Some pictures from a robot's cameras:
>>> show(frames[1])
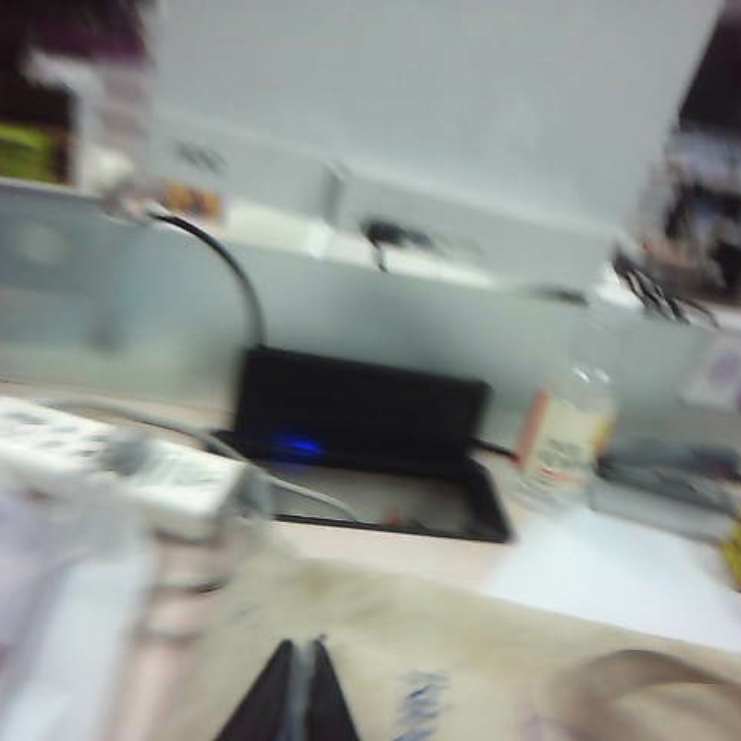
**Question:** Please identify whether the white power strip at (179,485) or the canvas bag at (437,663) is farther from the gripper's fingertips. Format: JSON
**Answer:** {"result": "white power strip"}

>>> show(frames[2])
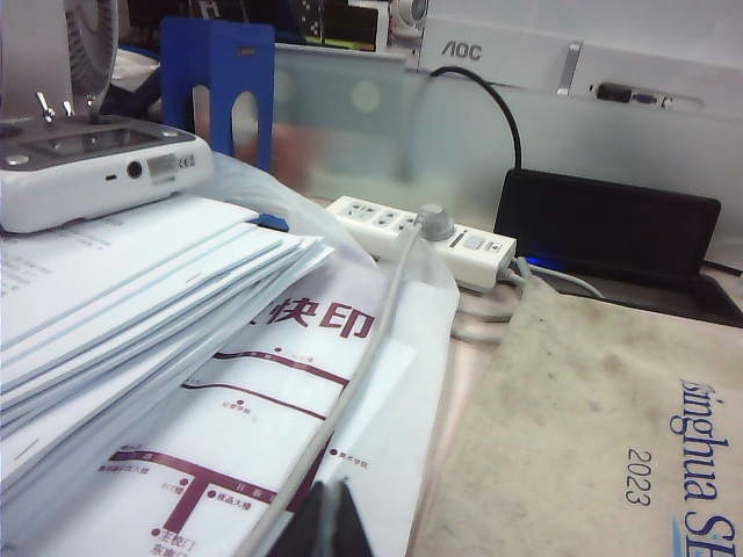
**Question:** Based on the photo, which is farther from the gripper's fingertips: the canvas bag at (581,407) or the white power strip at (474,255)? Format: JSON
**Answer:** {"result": "white power strip"}

